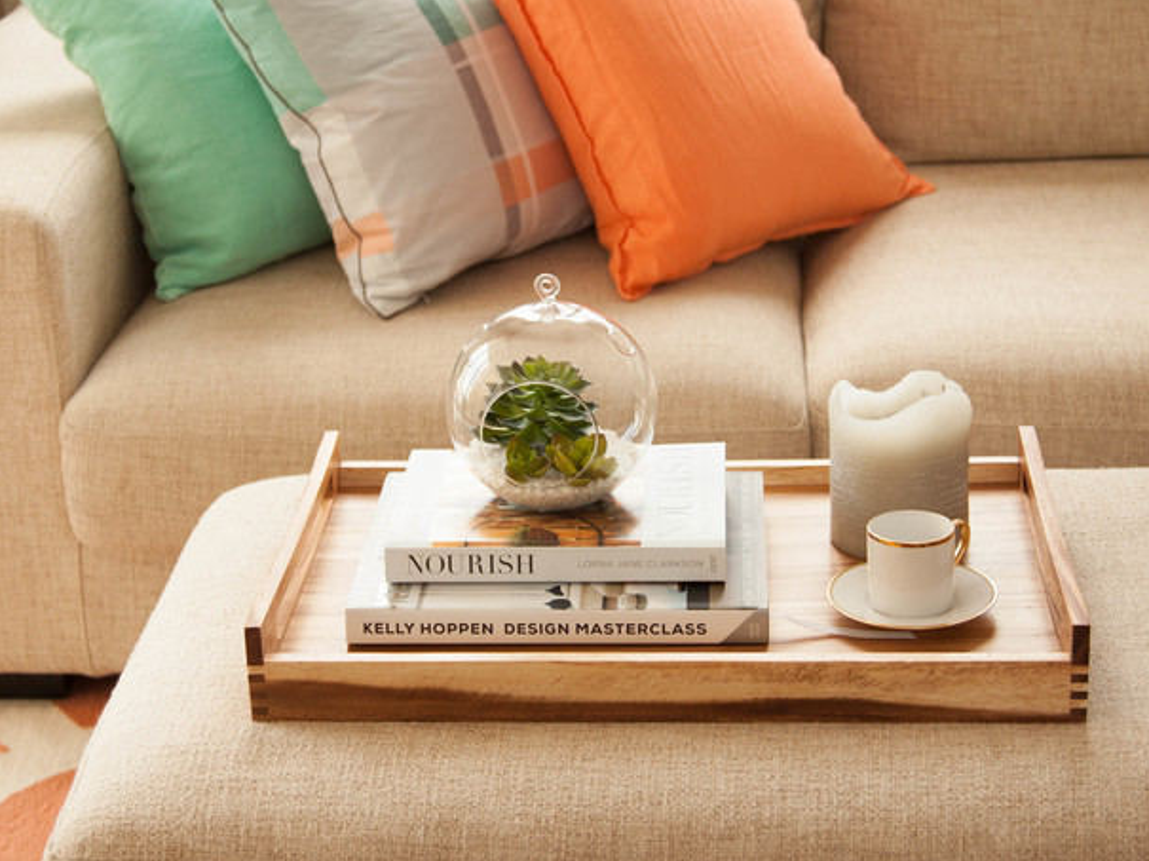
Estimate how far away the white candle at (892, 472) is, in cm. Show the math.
Edge pixels: (861, 388), (861, 558)
Actual span: about 12.5 cm
Apparent span = 558 - 388 = 170 px
Focal length: about 1890 px
Depth = focal length * actual span / apparent span = 1890 * 12.5 / 170 = 139.0 cm
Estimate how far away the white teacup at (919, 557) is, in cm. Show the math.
Edge pixels: (913, 509), (913, 618)
Actual span: about 7.4 cm
Apparent span = 618 - 509 = 109 px
Depth = focal length * actual span / apparent span = 1890 * 7.4 / 109 = 128.3 cm
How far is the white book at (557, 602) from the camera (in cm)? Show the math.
Edge pixels: (359, 562), (765, 559)
Actual span: about 28.2 cm
Apparent span = sqrt((765 - 359)^2 + (562 - 559)^2) = 406 px
Depth = focal length * actual span / apparent span = 1890 * 28.2 / 406 = 131.3 cm
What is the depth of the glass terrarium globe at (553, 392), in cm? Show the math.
Edge pixels: (480, 481), (628, 332)
Actual span: about 15.2 cm
Apparent span = sqrt((628 - 480)^2 + (481 - 332)^2) = 210 px
Depth = focal length * actual span / apparent span = 1890 * 15.2 / 210 = 136.8 cm
